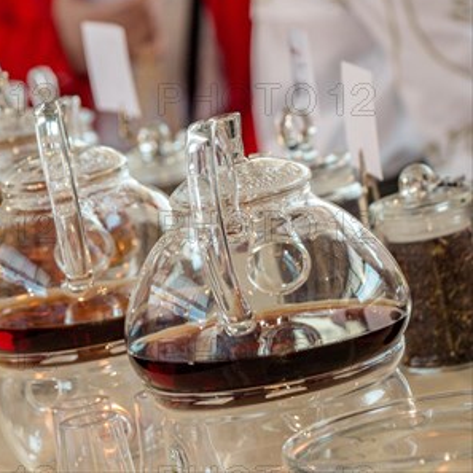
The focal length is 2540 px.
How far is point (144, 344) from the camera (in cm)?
143.4
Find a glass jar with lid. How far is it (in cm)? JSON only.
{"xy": [432, 263], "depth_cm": 158.1}
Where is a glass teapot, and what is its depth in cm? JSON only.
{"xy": [260, 284], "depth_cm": 140.7}
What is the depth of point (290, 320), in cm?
140.1
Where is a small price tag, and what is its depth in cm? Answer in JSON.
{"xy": [362, 118], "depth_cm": 169.3}
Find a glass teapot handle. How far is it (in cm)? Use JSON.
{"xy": [211, 209], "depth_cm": 140.4}
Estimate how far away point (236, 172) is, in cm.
144.0
